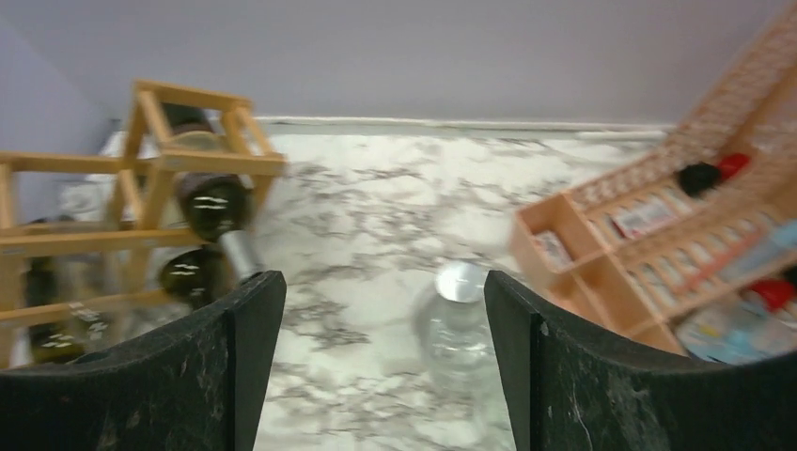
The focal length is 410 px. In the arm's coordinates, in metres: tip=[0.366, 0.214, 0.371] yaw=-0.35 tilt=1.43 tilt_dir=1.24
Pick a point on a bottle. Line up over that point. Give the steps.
Bottle: pixel (458, 347)
Where the gripper would land: (443, 415)
Gap right in the picture ≈ 0.023 m
Gap up in the picture ≈ 0.034 m
Picture right, in the arm's axes = (cos(yaw), sin(yaw)) = (cos(-0.35), sin(-0.35)) = (0.939, -0.343)
Picture up, in the arm's axes = (-sin(yaw), cos(yaw)) = (0.343, 0.939)
Move = gap right × picture right + gap up × picture up = 0.023 × (0.939, -0.343) + 0.034 × (0.343, 0.939) = (0.033, 0.024) m
New position = tip + move = (0.366, 0.214) + (0.033, 0.024) = (0.399, 0.238) m
Length of the move = √(0.033² + 0.024²) = 0.041 m
Lined up to begin with (within 0.02 m)? 0.041 ≥ 0.02, so no
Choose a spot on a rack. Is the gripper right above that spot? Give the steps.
Rack: pixel (34, 240)
Where the gripper would land: (443, 415)
Gap right in the picture ≈ -0.336 m
Gap up in the picture ≈ 0.116 m
Picture right, in the arm's axes = (cos(yaw), sin(yaw)) = (cos(-0.35), sin(-0.35)) = (0.939, -0.343)
Picture up, in the arm's axes = (-sin(yaw), cos(yaw)) = (0.343, 0.939)
Move = gap right × picture right + gap up × picture up = -0.336 × (0.939, -0.343) + 0.116 × (0.343, 0.939) = (-0.276, 0.224) m
New position = tip + move = (0.366, 0.214) + (-0.276, 0.224) = (0.090, 0.438) m
Length of the move = √((-0.276)² + 0.224²) = 0.355 m
Lined up (within 0.02 m)? 0.355 ≥ 0.02, so no
